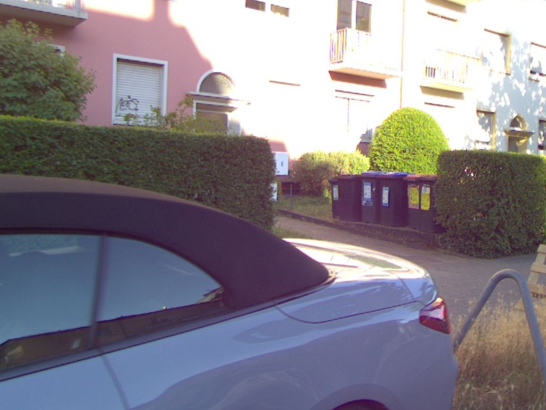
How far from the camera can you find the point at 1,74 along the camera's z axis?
10.7 meters

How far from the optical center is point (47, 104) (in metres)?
10.2

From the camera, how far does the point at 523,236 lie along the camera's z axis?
33.8 feet

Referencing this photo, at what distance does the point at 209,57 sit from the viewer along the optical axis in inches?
605

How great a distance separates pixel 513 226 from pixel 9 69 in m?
8.76

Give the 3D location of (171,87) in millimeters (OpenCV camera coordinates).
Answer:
(-2408, -2750, 14868)

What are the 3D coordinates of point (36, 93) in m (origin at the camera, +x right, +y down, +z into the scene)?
(-3.90, -1.79, 10.48)

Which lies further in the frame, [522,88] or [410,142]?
[522,88]

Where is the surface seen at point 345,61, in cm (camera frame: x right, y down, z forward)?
(208, -390, 1686)

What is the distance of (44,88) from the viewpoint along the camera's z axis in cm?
1079

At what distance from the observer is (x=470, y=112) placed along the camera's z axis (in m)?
21.2

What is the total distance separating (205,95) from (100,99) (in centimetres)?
257

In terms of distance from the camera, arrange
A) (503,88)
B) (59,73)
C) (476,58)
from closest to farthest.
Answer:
(59,73), (476,58), (503,88)

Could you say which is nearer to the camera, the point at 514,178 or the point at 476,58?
the point at 514,178

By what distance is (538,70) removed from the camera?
23.8 metres

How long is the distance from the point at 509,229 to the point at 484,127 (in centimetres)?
1291

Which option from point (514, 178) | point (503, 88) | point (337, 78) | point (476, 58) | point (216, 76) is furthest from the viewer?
point (503, 88)

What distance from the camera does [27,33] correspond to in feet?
34.9

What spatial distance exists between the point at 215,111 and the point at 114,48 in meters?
3.06

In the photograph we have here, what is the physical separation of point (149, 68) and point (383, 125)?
6687mm

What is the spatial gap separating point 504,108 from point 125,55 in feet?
48.0

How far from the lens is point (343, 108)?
18224mm

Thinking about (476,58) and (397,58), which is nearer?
(397,58)
